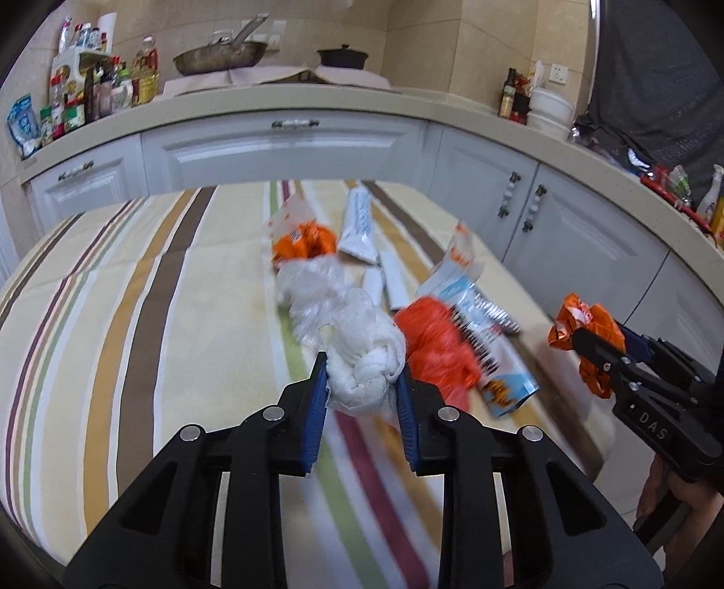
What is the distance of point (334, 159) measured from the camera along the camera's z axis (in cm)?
70.3

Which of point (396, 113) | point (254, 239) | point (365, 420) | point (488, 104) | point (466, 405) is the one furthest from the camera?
point (488, 104)

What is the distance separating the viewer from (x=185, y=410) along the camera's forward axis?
0.135 m

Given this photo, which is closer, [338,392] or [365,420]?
[338,392]

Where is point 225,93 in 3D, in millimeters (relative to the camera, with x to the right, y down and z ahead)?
(-307, -446, 449)

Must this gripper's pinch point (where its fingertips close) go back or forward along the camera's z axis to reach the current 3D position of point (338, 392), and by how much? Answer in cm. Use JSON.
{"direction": "back", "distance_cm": 2.7}

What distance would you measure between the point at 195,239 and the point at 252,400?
0.218m

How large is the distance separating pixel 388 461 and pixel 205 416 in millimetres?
110

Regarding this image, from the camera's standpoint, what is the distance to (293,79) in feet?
1.822

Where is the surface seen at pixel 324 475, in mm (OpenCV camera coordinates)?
(-20, 96, 123)

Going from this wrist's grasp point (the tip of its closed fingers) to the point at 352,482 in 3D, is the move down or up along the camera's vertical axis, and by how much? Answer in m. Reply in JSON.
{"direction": "down", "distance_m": 0.064}

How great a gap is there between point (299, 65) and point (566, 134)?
1.107 m

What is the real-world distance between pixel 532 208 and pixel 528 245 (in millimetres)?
97

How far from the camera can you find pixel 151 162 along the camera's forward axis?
0.472 meters

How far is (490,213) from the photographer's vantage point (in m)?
0.641

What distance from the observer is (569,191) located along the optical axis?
432mm

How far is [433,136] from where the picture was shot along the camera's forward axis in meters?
0.742

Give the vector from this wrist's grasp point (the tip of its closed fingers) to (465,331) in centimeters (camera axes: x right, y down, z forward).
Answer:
(7.2, -0.7, 5.6)

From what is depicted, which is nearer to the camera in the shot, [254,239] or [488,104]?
[254,239]

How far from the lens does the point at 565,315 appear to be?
170 millimetres

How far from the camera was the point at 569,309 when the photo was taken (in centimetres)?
16.6

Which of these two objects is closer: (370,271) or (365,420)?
(365,420)

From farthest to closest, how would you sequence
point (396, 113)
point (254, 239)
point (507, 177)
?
point (396, 113)
point (507, 177)
point (254, 239)

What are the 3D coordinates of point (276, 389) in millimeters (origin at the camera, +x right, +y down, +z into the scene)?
(-53, 60, 159)

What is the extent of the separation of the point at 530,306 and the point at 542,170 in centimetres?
41.7

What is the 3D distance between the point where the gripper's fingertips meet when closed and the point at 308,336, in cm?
6.8

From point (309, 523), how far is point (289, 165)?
2.395 ft
